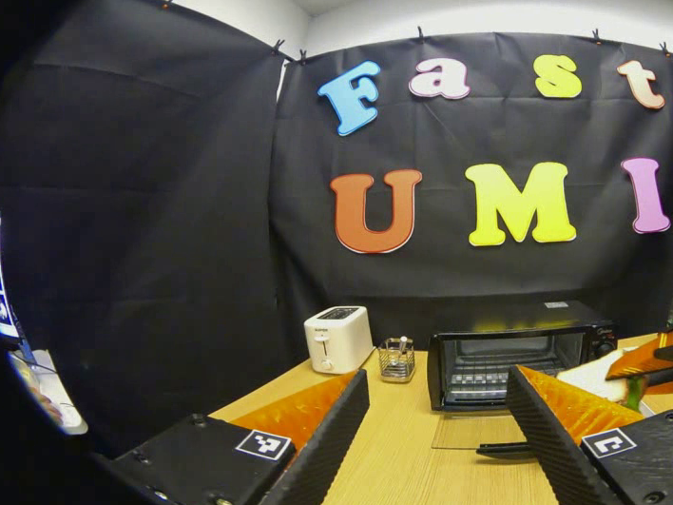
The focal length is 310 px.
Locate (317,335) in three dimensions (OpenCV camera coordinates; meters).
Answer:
(-0.053, 0.210, 0.672)

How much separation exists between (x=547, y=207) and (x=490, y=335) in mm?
572

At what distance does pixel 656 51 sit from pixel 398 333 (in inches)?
66.06

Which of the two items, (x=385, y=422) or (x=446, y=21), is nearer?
(x=385, y=422)

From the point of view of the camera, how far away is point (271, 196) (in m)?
1.02

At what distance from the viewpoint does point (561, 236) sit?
26.76 inches

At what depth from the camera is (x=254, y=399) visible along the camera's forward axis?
1.839ft

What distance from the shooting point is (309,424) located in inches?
3.77

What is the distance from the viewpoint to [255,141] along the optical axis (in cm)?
94.7

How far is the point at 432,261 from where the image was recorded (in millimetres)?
847

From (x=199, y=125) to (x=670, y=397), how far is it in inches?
53.04

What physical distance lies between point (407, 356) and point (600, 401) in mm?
617

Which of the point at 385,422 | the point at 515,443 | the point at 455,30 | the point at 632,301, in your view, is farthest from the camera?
the point at 455,30

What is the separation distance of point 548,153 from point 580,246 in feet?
1.18

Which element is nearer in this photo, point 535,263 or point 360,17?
point 535,263

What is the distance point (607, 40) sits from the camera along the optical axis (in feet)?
1.82

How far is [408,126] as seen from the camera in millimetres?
923

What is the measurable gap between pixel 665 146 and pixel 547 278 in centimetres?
69.6

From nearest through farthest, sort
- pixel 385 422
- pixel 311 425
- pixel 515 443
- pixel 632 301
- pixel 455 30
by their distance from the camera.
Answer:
pixel 311 425, pixel 515 443, pixel 385 422, pixel 632 301, pixel 455 30

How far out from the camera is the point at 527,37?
72.3 centimetres

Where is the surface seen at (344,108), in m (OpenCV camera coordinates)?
(-0.007, -0.593, 1.015)

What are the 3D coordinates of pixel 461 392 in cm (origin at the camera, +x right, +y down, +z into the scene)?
(19.7, 28.4, 44.9)
